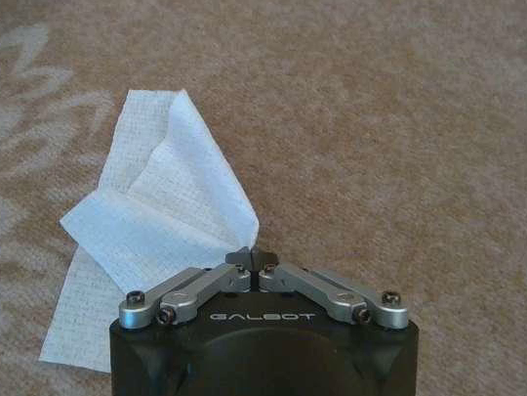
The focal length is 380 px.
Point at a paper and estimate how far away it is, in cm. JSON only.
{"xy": [169, 209], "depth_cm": 23.8}
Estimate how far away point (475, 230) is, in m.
0.229
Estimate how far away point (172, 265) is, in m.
0.224
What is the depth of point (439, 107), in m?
0.269
